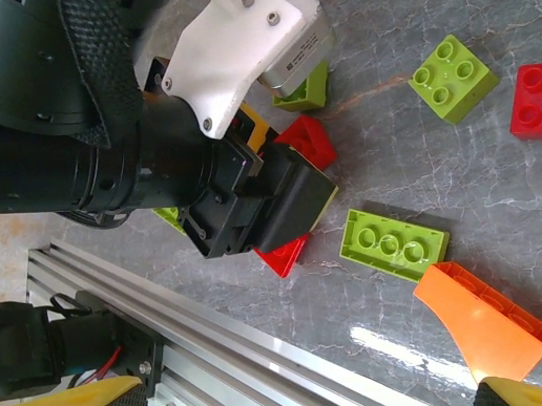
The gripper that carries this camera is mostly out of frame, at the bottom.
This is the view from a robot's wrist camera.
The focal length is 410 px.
If the hand keeps moving straight where it points, how far until the fingertips are level with the green square? Answer in centimeters. Answer in a sentence.
Looking down the gripper's axis, the fingertips are behind the green square by 15.8 cm.
depth of the orange brick
Answer in centimeters. Answer in a sentence.
The estimated depth of the orange brick from the camera is 19.1 cm.
Operator question: is the orange brick to the gripper's left in this view?
no
what's the in-plane offset to the green square from the tool tip's line
Answer in centimeters. Answer in a sentence.
Aiming the tool tip at the green square without moving forward requires 7.5 cm right and 5.7 cm up.
